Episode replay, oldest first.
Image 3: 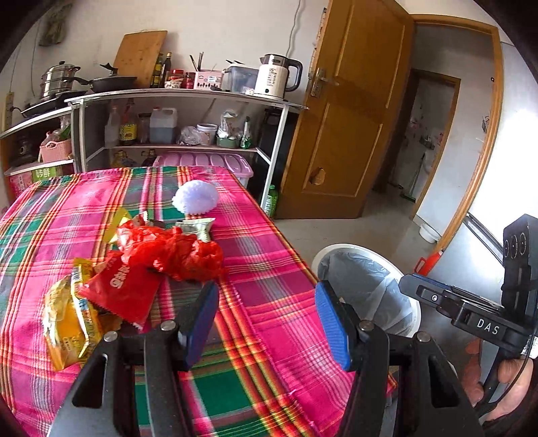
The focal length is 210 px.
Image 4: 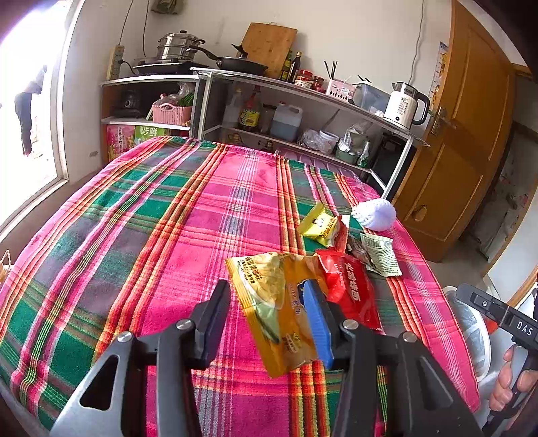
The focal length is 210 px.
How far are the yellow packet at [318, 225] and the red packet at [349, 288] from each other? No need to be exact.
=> about 10 cm
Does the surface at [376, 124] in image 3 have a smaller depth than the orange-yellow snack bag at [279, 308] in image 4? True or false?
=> false
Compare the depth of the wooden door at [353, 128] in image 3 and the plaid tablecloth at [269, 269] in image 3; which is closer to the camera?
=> the plaid tablecloth
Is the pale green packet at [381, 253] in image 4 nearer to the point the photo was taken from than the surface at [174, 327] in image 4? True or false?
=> false
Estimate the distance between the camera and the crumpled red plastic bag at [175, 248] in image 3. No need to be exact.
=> about 18 cm
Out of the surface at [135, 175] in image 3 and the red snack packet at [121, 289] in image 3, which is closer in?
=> the red snack packet at [121, 289] in image 3
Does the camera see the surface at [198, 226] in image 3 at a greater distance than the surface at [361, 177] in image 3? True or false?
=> false
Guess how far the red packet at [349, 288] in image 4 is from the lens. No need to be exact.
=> about 18 cm
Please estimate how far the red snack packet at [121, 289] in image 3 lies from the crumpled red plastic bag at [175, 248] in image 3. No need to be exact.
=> about 7 cm
